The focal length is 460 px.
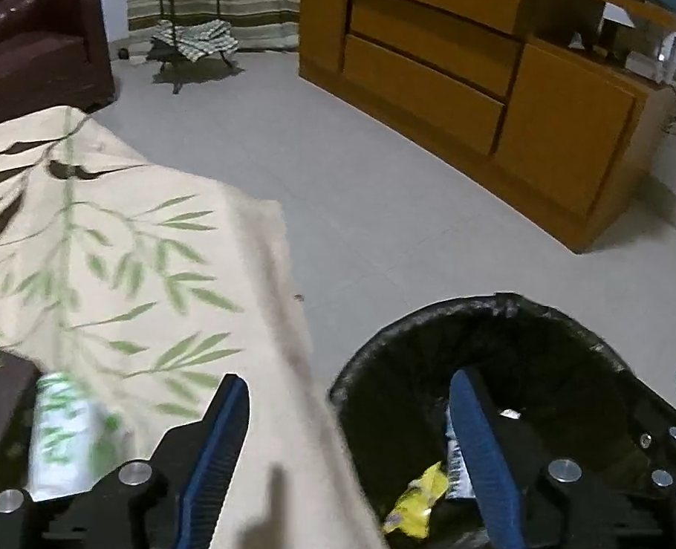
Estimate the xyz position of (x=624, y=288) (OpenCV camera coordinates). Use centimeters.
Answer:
(78.2, 4.0, 107.2)

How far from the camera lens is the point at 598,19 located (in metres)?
1.055

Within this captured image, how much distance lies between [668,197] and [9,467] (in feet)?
5.794

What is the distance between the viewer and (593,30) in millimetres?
1070

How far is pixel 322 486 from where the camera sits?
15.0 cm

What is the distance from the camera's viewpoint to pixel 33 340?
18.0cm

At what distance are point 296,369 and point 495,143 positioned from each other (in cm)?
119.9

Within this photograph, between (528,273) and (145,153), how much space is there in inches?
48.89

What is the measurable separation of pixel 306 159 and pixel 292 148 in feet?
0.262

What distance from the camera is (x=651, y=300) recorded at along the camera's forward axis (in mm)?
1044

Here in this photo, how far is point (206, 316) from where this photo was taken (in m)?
0.193

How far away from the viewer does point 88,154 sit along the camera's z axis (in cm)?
32.8

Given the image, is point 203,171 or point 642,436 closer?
point 642,436

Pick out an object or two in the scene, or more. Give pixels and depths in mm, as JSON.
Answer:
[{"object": "bin", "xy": [490, 308], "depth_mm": 346}, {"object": "wooden cabinet", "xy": [476, 67], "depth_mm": 1135}, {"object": "blurred green-and-white packet", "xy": [67, 431], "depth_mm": 124}, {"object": "cloth-covered table", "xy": [165, 245], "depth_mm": 224}]

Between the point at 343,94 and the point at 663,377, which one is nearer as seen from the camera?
the point at 663,377

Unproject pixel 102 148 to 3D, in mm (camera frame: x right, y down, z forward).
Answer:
(-215, -113, 364)

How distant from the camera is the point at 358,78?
5.073ft

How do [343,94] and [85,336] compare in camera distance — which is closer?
[85,336]
